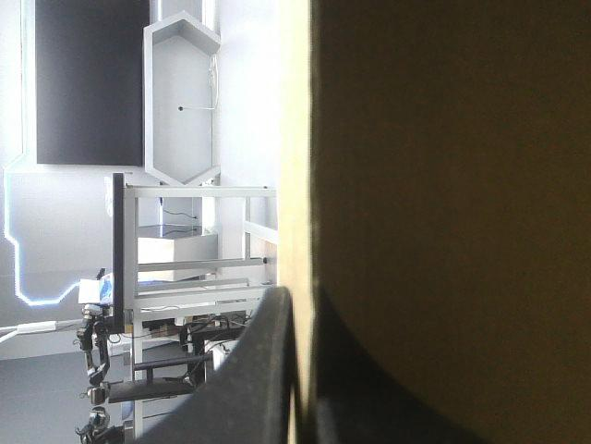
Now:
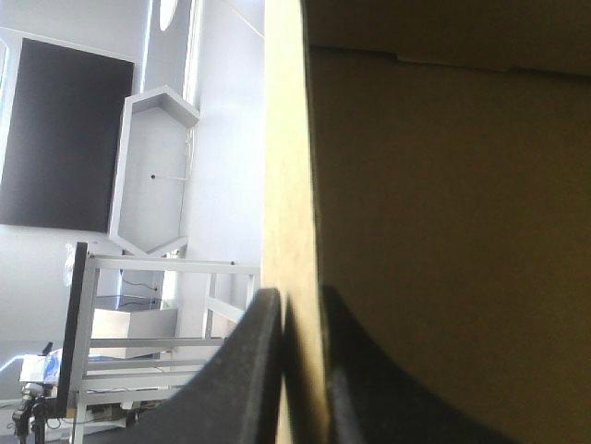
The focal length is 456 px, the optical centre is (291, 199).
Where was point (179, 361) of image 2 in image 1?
[224, 280]
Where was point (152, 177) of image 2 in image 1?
[180, 108]
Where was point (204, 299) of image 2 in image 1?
[241, 223]
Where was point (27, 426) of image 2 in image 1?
[91, 342]
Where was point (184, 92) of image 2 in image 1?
[202, 17]
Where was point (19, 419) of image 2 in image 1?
[83, 336]
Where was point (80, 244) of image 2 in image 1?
[116, 175]
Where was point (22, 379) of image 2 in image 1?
[81, 301]
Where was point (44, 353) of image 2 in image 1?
[98, 278]
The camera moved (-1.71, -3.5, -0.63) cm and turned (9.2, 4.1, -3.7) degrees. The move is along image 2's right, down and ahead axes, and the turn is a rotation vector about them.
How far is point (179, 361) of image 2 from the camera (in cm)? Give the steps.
Same point in image 1: (224, 280)
Lens distortion: small
Without the rotation = (224, 280) rotated by (-9.2, -4.1, 3.7) degrees = (179, 354)
Shift in y = 354 − 361 = -7 px, too small to triangulate
Depth by eye ≈ 340.8 cm
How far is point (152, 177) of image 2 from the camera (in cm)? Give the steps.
Same point in image 1: (180, 108)
Lens distortion: small
Without the rotation = (180, 108) rotated by (-9.2, -4.1, 3.7) degrees = (151, 173)
Shift in y = 173 − 177 = -4 px, too small to triangulate
Depth by eye ≈ 527.6 cm
